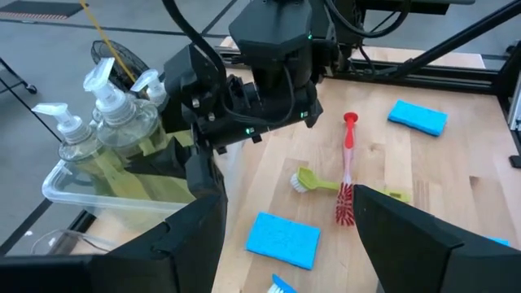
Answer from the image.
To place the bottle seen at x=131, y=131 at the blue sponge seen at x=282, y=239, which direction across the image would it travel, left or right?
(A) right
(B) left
(A)
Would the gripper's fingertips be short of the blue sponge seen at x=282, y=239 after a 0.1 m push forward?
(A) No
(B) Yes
(B)
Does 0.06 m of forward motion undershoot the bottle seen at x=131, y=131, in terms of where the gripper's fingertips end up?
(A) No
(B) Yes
(B)
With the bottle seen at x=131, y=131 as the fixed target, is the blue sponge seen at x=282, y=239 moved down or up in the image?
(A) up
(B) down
(A)
